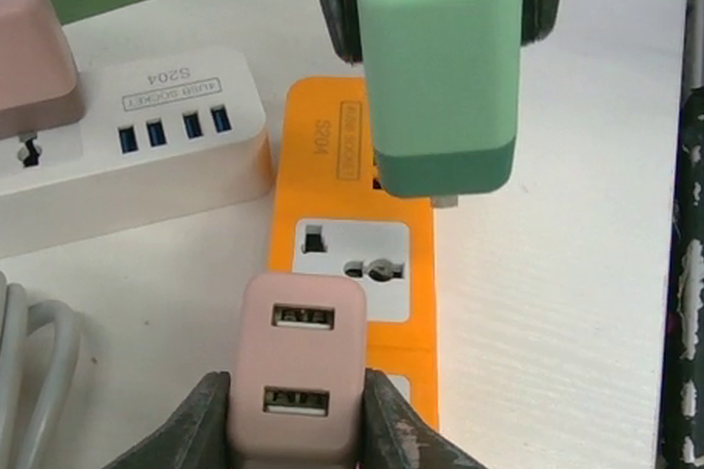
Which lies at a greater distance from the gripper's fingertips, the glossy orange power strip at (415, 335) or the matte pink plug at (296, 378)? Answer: The glossy orange power strip.
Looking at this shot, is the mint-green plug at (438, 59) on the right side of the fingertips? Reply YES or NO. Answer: YES.
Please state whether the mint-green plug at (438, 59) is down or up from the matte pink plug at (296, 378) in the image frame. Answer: Up.
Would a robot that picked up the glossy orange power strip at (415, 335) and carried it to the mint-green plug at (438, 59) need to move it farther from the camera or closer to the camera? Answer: Closer.
